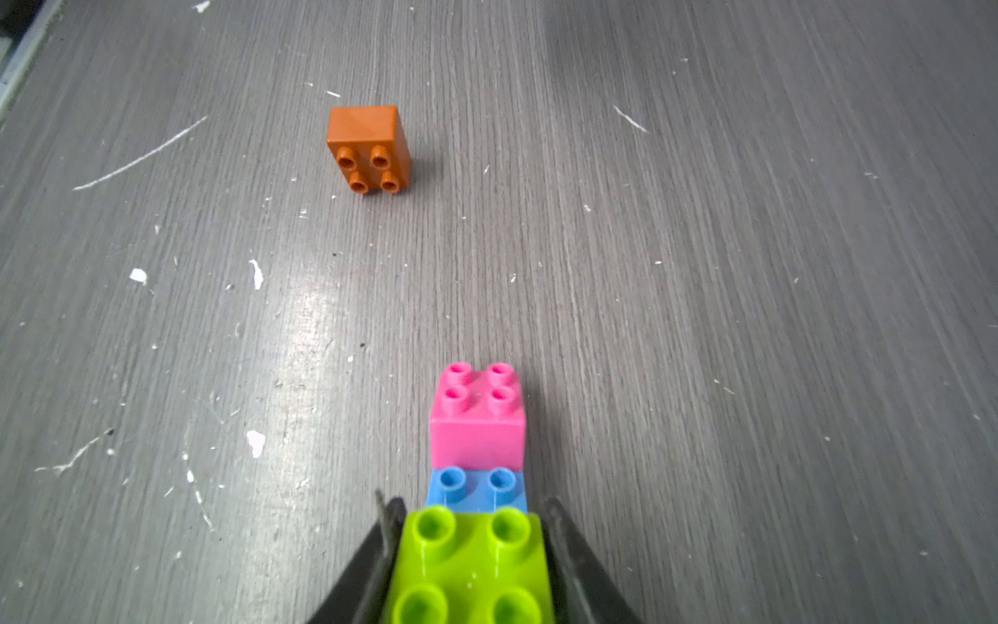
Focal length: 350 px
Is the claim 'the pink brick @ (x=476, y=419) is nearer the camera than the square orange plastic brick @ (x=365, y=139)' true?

Yes.

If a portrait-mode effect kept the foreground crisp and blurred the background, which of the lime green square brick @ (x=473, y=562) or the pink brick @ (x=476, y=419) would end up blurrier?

The pink brick.

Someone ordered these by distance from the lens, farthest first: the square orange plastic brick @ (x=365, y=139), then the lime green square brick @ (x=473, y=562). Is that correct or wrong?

Correct.

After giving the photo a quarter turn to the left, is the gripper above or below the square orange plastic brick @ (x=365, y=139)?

Above.

